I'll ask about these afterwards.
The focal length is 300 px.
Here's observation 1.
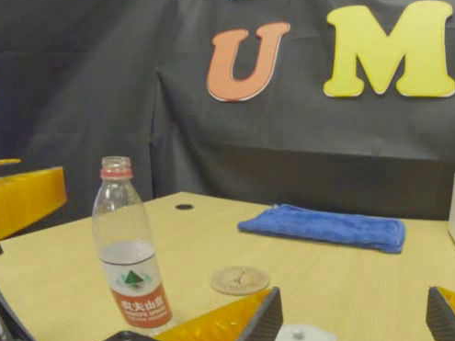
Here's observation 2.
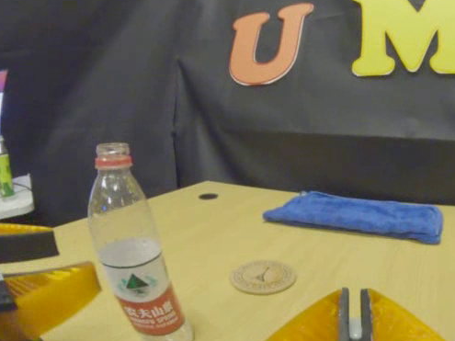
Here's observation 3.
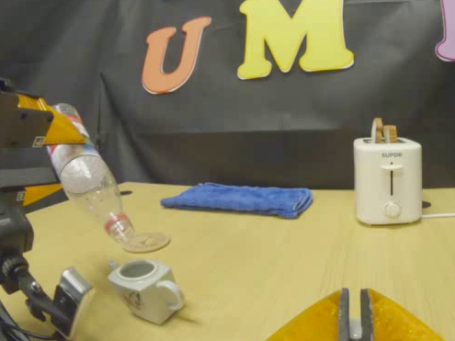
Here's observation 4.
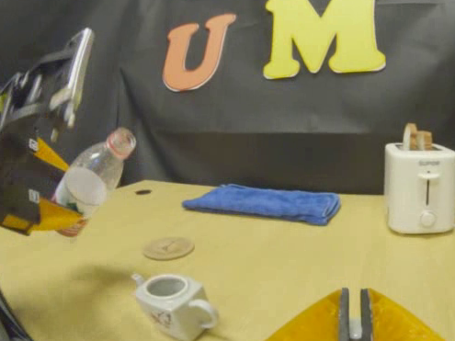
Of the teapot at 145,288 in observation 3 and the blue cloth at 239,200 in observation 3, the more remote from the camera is the blue cloth.
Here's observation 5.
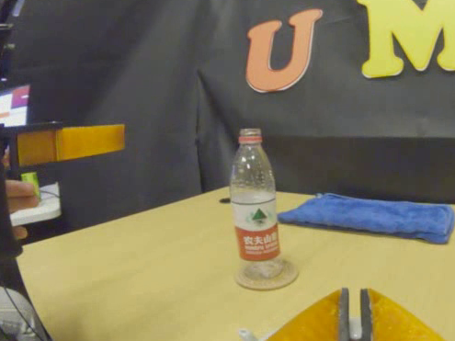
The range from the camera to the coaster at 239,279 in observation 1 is 42 cm.
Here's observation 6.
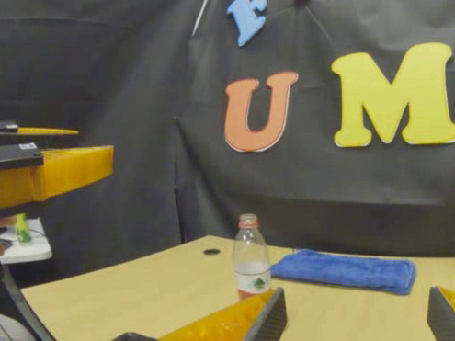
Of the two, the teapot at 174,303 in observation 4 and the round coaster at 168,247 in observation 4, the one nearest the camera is the teapot.
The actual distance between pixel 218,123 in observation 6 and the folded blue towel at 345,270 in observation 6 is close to 71 cm.
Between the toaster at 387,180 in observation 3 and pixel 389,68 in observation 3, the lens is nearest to the toaster at 387,180 in observation 3.
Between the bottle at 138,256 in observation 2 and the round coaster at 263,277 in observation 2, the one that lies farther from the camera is the round coaster.
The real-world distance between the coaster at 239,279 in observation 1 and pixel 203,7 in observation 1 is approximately 108 cm.
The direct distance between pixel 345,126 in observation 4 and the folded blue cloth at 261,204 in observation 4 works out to 29 cm.
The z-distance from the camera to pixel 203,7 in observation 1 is 101 cm.
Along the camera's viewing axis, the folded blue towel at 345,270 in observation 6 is 58 cm out.
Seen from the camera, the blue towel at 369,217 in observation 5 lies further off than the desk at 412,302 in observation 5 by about 24 cm.
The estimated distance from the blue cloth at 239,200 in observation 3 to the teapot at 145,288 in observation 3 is 42 cm.
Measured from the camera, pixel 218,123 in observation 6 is 106 cm away.
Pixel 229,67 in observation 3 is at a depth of 83 cm.
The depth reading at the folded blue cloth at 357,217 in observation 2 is 49 cm.
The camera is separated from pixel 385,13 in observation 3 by 54 cm.
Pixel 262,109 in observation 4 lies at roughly 79 cm from the camera.
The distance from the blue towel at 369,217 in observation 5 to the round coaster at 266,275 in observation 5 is 25 cm.
